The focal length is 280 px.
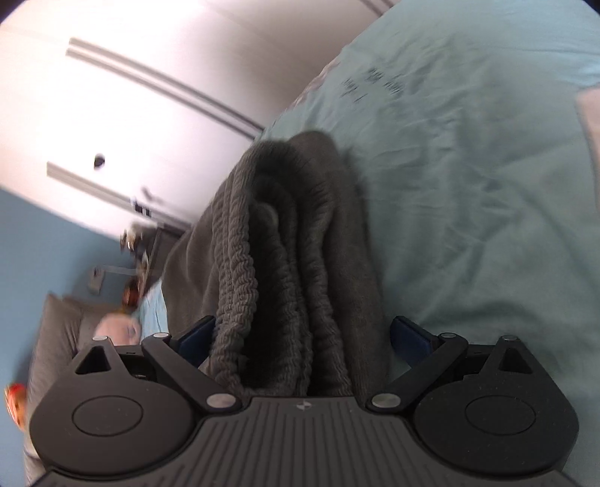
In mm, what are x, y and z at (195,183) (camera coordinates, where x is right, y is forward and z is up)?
(-601, 1453, 390)

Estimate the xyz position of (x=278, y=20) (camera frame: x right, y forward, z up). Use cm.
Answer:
(-9.3, 79.0, 89.3)

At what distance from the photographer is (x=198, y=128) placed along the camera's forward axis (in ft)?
3.865

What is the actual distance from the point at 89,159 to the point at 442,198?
175.4 cm

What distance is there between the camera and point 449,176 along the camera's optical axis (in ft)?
0.415

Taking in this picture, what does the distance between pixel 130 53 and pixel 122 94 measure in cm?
22.3

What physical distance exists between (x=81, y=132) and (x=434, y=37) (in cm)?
163.7

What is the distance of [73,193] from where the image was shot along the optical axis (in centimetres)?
132.4

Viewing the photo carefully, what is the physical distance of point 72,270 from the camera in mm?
1388

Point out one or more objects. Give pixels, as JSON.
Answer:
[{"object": "elastic waistband", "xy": [263, 262]}]

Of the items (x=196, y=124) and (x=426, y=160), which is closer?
(x=426, y=160)

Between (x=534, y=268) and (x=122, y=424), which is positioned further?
(x=534, y=268)

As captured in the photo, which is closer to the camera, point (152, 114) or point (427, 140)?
point (427, 140)

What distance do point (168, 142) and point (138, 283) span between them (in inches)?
34.23

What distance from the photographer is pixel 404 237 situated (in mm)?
142

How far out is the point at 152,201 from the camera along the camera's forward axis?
60.00 inches

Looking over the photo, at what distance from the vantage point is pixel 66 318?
1054mm

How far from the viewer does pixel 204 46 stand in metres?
0.846
